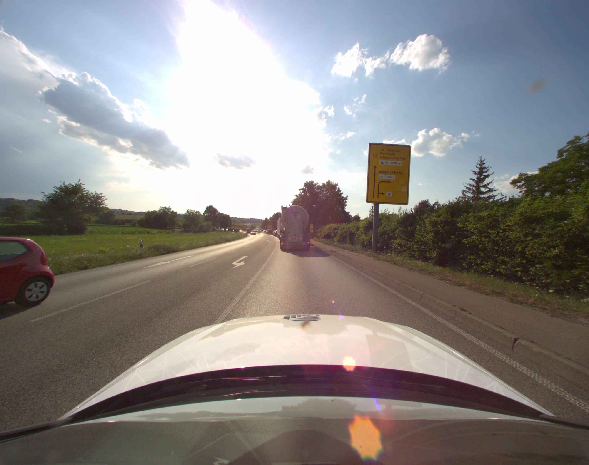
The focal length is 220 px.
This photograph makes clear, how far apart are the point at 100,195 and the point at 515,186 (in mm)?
67990

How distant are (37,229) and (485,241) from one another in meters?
51.5

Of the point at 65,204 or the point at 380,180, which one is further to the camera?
the point at 65,204

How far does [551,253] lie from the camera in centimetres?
479

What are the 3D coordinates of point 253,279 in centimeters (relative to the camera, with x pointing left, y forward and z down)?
(145, 705, 153)

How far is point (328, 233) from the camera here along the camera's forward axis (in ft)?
93.5

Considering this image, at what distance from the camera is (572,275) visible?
4387mm

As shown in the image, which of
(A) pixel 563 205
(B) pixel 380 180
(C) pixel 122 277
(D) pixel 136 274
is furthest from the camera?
(B) pixel 380 180

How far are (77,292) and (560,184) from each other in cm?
4423

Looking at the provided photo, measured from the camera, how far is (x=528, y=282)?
16.8 feet

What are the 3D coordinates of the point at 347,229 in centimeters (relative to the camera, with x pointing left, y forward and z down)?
(-486, 2197, -17)

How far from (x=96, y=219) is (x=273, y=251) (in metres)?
46.1

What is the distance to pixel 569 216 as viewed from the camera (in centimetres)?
472

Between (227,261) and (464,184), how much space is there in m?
39.0

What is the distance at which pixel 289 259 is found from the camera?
12.0m

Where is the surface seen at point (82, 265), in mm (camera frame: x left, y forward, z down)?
(5616, 5732, 868)

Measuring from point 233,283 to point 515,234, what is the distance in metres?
7.59

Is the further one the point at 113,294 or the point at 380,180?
the point at 380,180

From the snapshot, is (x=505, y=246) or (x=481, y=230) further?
(x=481, y=230)

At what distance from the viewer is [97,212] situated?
39.5 meters

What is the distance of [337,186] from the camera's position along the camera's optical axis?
154ft

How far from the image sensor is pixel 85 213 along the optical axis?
3929 centimetres

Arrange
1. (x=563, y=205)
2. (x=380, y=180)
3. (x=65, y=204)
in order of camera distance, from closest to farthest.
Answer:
(x=563, y=205), (x=380, y=180), (x=65, y=204)
